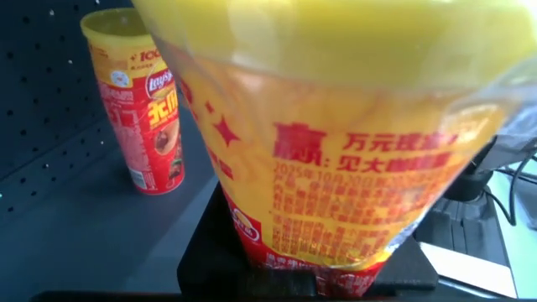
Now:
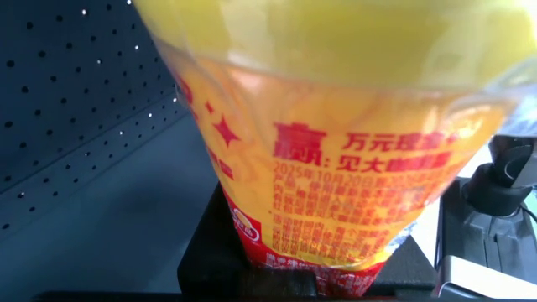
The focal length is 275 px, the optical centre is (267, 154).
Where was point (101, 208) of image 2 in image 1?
[80, 206]
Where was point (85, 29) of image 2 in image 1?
[53, 30]
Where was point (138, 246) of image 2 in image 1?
[117, 241]
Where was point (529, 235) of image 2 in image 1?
[492, 217]
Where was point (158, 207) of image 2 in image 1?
[136, 203]
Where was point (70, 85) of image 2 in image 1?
[41, 85]
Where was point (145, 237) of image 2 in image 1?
[124, 233]
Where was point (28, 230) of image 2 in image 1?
out of view
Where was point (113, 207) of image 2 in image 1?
[92, 204]
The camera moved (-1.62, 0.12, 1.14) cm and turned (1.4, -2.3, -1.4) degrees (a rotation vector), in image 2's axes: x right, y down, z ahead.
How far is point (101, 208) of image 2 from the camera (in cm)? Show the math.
In image 1: (80, 206)
Lens distortion: small
Without the rotation = (80, 206) rotated by (-1.4, 2.3, 1.4) degrees = (94, 207)
Shift in x = 94 − 101 = -7 px, too small to triangulate
Depth ≈ 28.3 cm
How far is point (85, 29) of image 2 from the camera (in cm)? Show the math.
In image 1: (53, 30)
Lens distortion: small
Without the rotation = (53, 30) rotated by (-1.4, 2.3, 1.4) degrees = (75, 37)
Shift in x = 75 − 85 = -10 px
Pixels from centre = 75 − 267 = -192 px
Depth = (focal length × move right − pixels from centre × move ahead) / shift = (275 × (-1.62) − (-192) × 1.14) / (-10) = (-445.5 − (-218.88)) / (-10) = -226.62 / (-10) = 22.7 cm
